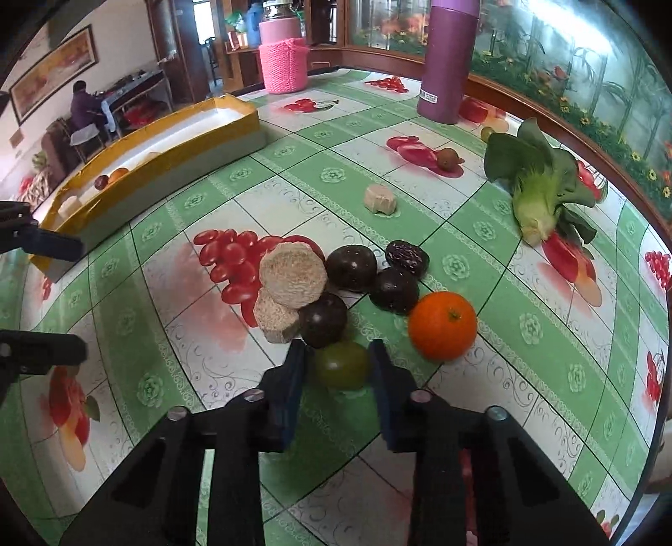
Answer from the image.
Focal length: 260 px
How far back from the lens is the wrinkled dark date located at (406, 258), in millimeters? 139
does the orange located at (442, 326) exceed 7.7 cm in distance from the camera Yes
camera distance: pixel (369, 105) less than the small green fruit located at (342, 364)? No
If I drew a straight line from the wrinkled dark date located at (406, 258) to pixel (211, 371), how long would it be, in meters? 0.124
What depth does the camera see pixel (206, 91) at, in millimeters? 2635
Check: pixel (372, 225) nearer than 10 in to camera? Yes
